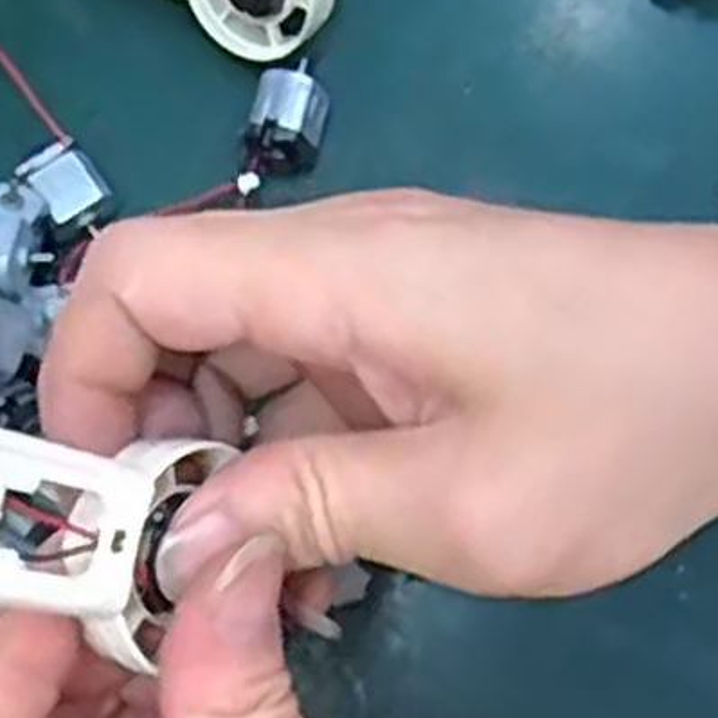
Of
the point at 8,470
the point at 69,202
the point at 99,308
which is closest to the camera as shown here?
the point at 8,470

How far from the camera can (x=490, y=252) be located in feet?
0.693

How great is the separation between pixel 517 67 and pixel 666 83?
0.135 ft

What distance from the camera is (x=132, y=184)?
35.9 centimetres

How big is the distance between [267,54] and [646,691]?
189mm

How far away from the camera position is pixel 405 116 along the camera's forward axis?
0.357 m

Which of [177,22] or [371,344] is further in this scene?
[177,22]

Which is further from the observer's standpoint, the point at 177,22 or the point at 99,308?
the point at 177,22

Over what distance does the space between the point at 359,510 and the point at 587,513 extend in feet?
0.122

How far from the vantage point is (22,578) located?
0.197 meters

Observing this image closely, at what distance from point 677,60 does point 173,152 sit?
14.0cm

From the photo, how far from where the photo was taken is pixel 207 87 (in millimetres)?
357

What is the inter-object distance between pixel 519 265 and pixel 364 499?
1.80 inches

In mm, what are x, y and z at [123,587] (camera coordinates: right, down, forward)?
(-37, 35, 214)

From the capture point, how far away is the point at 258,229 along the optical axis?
0.217 meters

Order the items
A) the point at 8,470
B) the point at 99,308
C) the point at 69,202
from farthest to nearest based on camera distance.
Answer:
1. the point at 69,202
2. the point at 99,308
3. the point at 8,470

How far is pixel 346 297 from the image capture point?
211mm

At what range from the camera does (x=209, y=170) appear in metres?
0.355

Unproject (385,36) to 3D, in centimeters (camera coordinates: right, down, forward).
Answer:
(0.7, -8.8, 35.5)

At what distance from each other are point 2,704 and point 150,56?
0.203m

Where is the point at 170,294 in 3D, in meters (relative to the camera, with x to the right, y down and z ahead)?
(-0.031, -0.011, 0.216)

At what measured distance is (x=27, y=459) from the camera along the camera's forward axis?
19.8 centimetres
